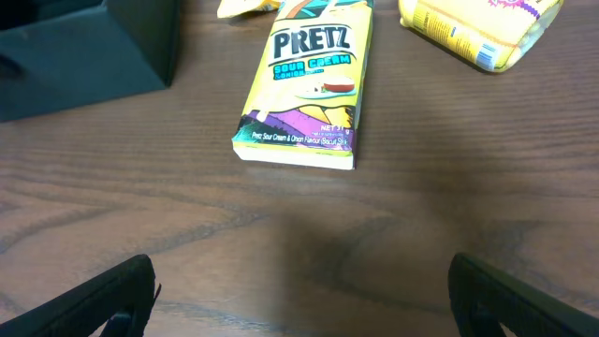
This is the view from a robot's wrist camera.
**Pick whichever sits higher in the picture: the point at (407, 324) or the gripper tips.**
the gripper tips

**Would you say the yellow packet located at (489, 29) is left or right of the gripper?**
right

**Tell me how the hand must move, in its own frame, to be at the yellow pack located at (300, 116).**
right 0.2 centimetres, up 2.1 centimetres, forward 11.3 centimetres

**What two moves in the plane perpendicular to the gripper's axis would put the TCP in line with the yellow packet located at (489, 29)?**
right 12.4 centimetres, up 7.1 centimetres

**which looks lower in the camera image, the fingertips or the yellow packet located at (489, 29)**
the fingertips

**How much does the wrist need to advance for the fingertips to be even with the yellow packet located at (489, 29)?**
14.3 centimetres

